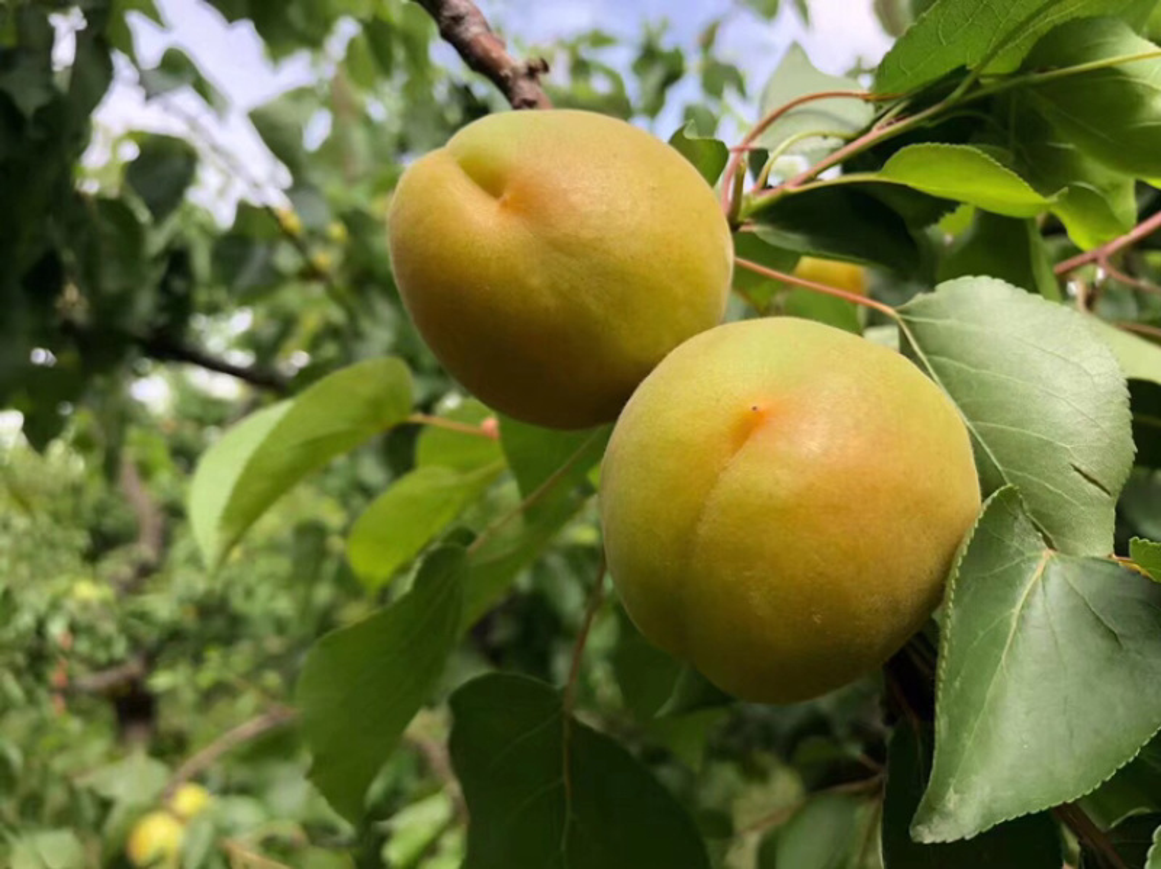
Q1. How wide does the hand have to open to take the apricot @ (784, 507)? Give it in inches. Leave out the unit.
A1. 1.9

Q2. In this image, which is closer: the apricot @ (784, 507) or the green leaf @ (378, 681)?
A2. apricot

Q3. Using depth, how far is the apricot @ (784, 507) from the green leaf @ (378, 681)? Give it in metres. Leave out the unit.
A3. 0.097

